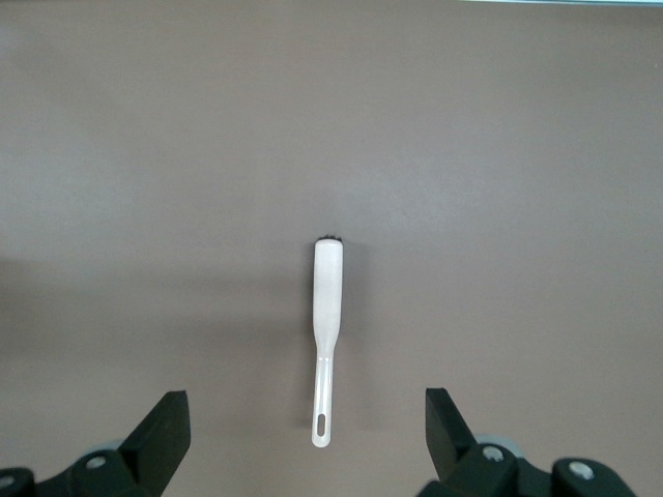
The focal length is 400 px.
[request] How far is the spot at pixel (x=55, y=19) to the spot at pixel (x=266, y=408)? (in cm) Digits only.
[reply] 66.9
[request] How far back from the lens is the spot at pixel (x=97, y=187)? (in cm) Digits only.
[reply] 60.6
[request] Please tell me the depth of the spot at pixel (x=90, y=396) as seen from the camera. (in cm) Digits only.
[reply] 62.3
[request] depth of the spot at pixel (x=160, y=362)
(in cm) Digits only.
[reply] 61.8
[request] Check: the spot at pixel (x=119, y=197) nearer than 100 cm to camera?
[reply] Yep
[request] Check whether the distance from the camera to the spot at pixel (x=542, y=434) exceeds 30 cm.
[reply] Yep
